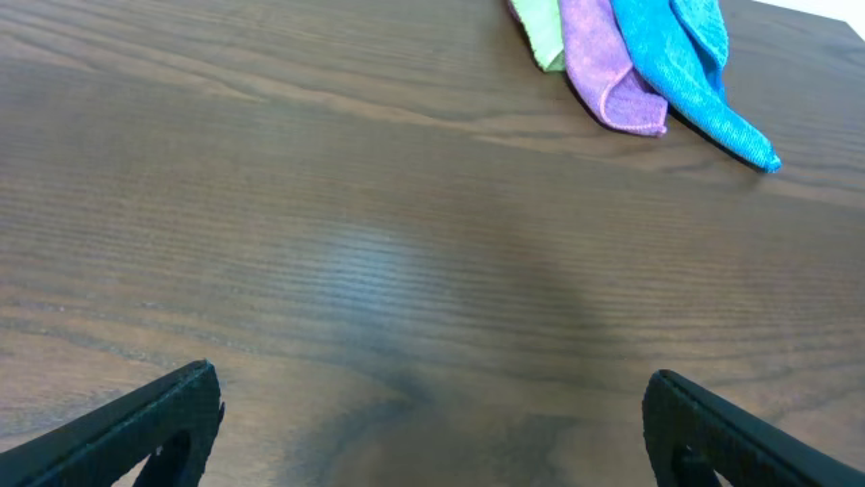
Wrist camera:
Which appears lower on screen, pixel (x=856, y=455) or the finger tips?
Pixel (x=856, y=455)

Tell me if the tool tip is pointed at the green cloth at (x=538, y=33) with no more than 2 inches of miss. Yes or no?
No

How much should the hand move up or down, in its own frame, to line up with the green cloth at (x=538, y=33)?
Up by 78 millimeters

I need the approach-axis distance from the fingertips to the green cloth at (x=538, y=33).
317 millimeters

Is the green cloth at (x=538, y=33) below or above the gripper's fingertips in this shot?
Above

